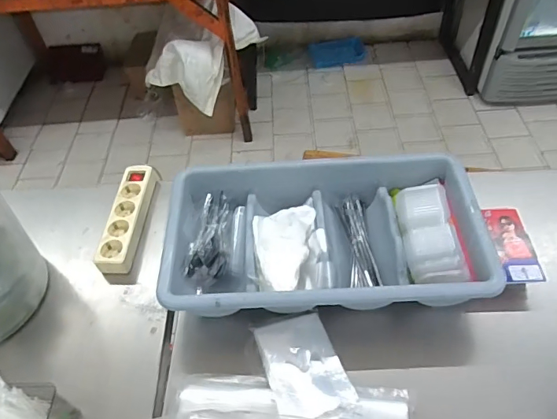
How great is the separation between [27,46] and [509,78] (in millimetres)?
2473

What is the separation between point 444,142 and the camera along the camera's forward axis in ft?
7.398

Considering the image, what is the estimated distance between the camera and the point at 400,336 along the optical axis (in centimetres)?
75.9

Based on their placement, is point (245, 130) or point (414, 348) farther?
point (245, 130)

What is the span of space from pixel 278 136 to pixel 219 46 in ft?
1.819

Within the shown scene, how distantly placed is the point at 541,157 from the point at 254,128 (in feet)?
4.473

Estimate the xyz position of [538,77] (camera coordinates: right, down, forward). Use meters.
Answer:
(1.295, -0.657, 2.256)

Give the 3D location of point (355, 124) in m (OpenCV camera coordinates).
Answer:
(0.394, -0.438, 2.324)

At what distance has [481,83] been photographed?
2.339 meters

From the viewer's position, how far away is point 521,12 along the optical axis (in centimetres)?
200.4

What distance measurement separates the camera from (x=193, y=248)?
0.723 meters

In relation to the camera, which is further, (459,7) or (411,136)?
(459,7)

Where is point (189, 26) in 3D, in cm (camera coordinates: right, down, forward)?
(-37.6, -77.7, 192.4)

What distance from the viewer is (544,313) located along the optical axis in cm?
73.2

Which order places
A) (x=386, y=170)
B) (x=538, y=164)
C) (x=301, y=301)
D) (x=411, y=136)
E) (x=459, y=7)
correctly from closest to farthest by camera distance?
(x=301, y=301) → (x=386, y=170) → (x=538, y=164) → (x=411, y=136) → (x=459, y=7)

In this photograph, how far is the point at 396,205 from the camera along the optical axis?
771 millimetres

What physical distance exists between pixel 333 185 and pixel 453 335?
33.0 centimetres

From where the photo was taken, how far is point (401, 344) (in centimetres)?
75.8

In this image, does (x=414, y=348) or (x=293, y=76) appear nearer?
(x=414, y=348)

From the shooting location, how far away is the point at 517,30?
205.3cm

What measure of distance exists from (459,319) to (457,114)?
1844mm

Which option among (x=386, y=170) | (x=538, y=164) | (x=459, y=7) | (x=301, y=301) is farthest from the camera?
(x=459, y=7)

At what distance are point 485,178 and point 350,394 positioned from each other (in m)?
0.541
